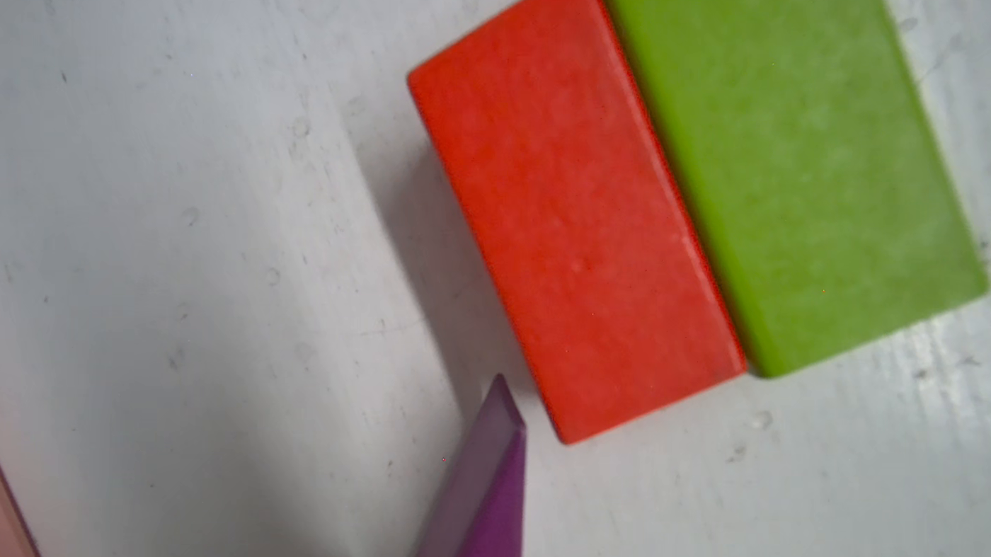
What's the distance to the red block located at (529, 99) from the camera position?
6.9 cm

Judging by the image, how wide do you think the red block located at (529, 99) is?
2.8 cm

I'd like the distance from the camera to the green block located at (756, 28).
6.2 cm

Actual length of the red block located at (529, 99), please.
5.8 cm

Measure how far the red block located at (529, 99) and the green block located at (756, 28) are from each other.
3.0 cm

